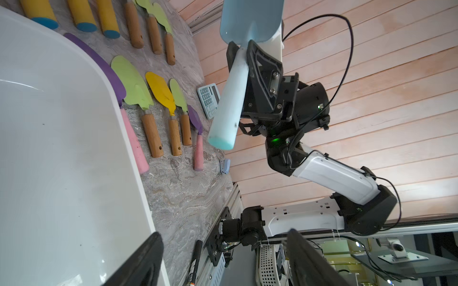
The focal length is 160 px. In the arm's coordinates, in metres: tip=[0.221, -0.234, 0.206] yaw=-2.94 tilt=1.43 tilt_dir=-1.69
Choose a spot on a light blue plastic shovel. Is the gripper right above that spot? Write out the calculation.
Light blue plastic shovel: at (230, 98)
Spot straight below the gripper: (49, 263)
Offset right in the picture: about -0.016 m (as if seen from straight overhead; perspective puts the point's pixel right of the landing spot)
Offset up in the picture: about 0.107 m
Picture right, in the arm's axes = (cos(yaw), sin(yaw)) = (cos(-2.94), sin(-2.94)) = (-0.980, -0.200)
Picture up, in the arm's axes = (-sin(yaw), cos(yaw)) = (0.200, -0.980)
Move = offset right * picture right + offset up * picture up = -0.016 * (-0.980, -0.200) + 0.107 * (0.200, -0.980) = (0.037, -0.102) m
Goal = tip + move = (0.221, -0.234) + (0.037, -0.102) = (0.258, -0.336) m
Length of the move = sqrt(0.037^2 + (-0.102)^2) = 0.109 m
Lined up (within 0.02 m)? 0.109 >= 0.02, so no
